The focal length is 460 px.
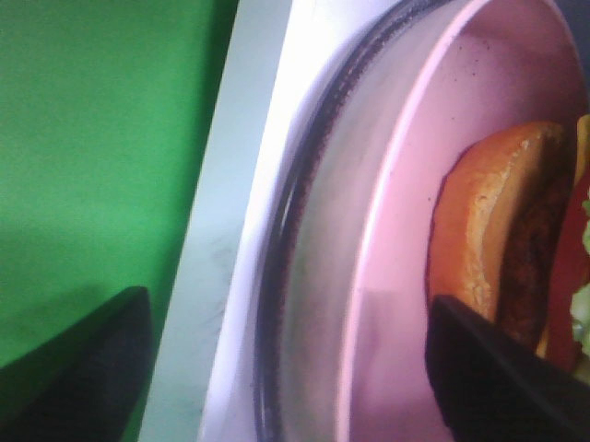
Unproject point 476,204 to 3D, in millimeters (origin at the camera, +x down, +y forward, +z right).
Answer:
(0, 151, 59)

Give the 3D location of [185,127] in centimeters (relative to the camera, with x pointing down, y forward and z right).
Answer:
(-2.5, 15.2, -3.6)

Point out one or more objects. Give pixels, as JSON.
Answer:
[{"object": "glass turntable", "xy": [309, 275]}]

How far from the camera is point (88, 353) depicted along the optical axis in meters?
0.080

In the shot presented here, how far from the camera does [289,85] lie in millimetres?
122

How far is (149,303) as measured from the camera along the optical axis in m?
0.104

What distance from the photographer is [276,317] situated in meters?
0.114

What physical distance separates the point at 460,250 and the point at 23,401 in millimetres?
129

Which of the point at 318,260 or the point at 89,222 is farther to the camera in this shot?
the point at 89,222

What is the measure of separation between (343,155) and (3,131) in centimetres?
8.5

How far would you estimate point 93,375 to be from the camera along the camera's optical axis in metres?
0.074

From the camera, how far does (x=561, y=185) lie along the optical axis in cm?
15.3

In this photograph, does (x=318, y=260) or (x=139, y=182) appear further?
(x=139, y=182)

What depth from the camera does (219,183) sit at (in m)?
0.124

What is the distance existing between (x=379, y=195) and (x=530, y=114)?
0.118 meters

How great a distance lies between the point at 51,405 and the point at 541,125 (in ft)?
0.550

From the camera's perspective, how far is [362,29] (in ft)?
0.464

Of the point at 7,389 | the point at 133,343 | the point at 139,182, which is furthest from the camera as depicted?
the point at 139,182
